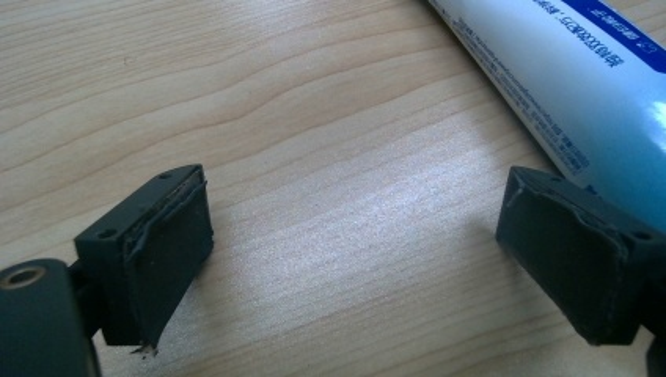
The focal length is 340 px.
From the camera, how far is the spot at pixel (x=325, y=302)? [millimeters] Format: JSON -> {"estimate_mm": 95}
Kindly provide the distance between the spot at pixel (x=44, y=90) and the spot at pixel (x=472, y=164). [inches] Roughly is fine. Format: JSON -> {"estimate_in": 6}
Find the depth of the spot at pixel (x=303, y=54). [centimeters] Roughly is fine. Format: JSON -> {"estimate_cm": 13}
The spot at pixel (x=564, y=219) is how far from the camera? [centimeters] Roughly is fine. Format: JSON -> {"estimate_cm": 7}
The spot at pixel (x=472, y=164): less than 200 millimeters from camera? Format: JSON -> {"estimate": true}
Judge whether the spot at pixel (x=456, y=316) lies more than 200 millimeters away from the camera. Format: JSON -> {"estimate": false}
